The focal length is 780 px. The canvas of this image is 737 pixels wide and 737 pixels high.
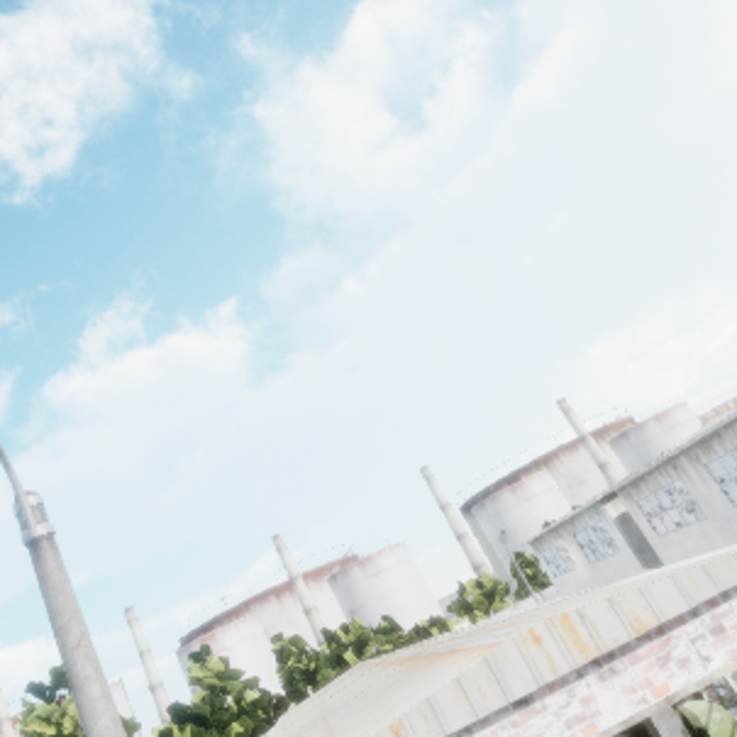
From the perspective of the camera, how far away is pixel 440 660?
17.2 meters

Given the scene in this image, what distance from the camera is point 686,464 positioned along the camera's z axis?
38729 millimetres

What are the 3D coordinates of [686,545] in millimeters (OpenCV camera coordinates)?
(15025, 8601, 42174)

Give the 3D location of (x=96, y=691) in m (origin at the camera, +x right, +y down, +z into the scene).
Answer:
(-2.25, 2.61, 6.16)

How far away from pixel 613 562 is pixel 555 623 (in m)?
40.6

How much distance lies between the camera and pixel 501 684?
12646mm

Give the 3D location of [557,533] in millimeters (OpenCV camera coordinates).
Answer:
(12238, 11246, 57525)

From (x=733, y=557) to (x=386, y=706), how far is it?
646cm

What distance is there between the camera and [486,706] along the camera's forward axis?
41.1 ft

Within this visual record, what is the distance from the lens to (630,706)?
42.5 ft

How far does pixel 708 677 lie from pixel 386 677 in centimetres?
1163

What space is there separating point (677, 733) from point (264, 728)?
37.4 m

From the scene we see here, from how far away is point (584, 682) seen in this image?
13.0 metres

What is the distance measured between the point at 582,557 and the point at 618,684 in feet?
145

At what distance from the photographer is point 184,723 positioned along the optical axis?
4026 cm

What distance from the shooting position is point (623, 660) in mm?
13184

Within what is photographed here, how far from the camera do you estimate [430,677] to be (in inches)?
593
